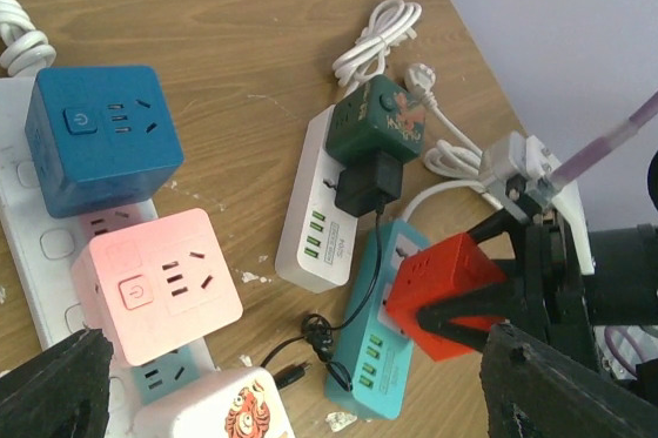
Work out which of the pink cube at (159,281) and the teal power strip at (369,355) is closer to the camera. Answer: pink cube
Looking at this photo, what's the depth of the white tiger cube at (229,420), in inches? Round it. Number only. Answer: 8
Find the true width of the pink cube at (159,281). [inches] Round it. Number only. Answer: 3
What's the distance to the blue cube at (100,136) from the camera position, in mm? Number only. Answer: 218
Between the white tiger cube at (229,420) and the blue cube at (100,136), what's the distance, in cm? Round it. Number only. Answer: 14
